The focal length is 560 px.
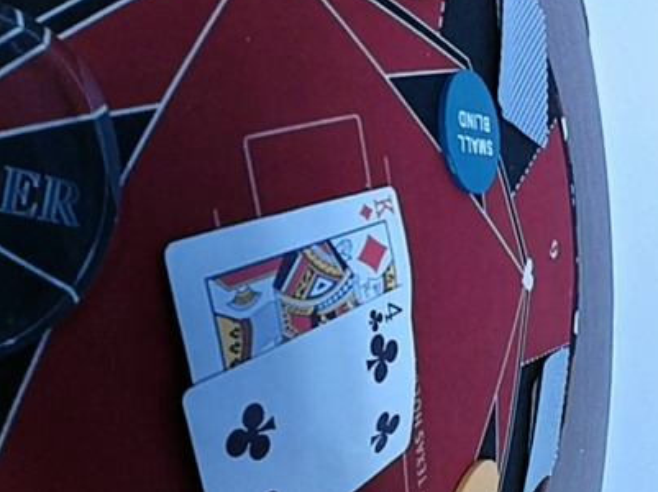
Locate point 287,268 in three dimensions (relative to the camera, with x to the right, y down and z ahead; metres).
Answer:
(-0.010, 0.006, 0.139)

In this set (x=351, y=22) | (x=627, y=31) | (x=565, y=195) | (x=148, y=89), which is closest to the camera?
(x=148, y=89)

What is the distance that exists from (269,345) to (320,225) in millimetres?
35

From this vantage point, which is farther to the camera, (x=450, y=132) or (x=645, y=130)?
(x=645, y=130)

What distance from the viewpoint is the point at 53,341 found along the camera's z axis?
0.09 m

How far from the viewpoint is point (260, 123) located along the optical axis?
13.2 cm

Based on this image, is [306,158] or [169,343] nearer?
[169,343]

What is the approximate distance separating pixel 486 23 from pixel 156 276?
0.632ft

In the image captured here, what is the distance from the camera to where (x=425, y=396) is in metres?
0.20

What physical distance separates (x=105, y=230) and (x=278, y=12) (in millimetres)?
75

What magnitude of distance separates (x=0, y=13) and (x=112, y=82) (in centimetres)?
2.7

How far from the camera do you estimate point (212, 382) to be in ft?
0.40

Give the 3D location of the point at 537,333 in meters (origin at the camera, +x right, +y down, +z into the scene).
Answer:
(0.113, 0.047, 0.286)

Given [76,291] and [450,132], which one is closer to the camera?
[76,291]

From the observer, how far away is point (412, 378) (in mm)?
183

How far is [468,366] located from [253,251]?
128 millimetres

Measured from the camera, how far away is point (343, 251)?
154 mm

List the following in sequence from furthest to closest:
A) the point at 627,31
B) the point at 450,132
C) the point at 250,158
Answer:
the point at 627,31, the point at 450,132, the point at 250,158

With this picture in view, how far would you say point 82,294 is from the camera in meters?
0.10

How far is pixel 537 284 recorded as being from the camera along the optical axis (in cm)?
28.2

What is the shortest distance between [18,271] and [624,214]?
0.48 metres

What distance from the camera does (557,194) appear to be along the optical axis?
302 millimetres

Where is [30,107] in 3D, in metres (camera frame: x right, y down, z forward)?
(-0.052, -0.024, 0.086)
